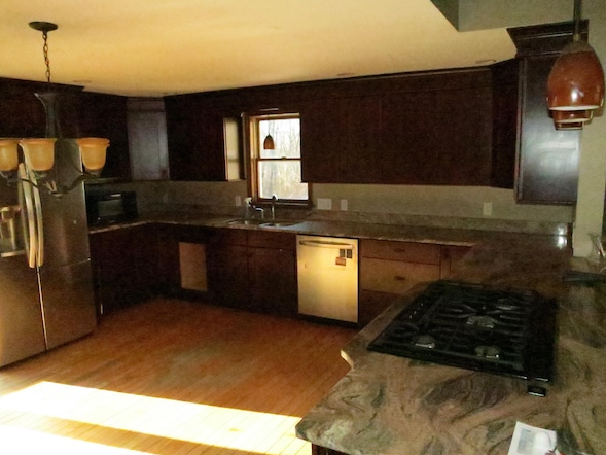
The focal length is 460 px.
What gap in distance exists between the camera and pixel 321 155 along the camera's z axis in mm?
4480

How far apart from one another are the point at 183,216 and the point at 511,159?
3556 millimetres

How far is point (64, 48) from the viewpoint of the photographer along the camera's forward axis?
9.17 ft

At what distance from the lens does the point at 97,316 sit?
183 inches

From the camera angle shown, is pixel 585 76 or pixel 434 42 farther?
pixel 434 42

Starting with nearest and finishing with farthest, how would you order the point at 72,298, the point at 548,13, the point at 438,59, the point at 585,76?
1. the point at 585,76
2. the point at 548,13
3. the point at 438,59
4. the point at 72,298

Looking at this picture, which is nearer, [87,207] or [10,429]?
[10,429]

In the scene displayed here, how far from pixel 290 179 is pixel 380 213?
1.07 m

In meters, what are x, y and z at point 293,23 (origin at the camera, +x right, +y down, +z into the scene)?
(-0.05, -1.02, 2.32)

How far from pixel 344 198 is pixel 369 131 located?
781 mm

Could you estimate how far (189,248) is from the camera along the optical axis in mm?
5085

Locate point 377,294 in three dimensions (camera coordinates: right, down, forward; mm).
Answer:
(650, 591, 4050)

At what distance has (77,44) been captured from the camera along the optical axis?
2.69 m

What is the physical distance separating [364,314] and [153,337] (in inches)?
75.6

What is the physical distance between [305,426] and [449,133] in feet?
10.7

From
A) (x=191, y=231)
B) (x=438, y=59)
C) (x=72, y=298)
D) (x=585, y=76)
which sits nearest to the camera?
(x=585, y=76)

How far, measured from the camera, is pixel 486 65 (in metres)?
3.66

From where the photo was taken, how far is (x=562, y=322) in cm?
175

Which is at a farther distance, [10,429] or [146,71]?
[146,71]

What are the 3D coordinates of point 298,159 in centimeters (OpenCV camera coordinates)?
(-4, -70, 480)

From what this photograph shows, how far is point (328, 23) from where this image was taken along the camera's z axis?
2.35 m

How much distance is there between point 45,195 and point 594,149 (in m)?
3.91

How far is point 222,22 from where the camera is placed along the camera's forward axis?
227cm
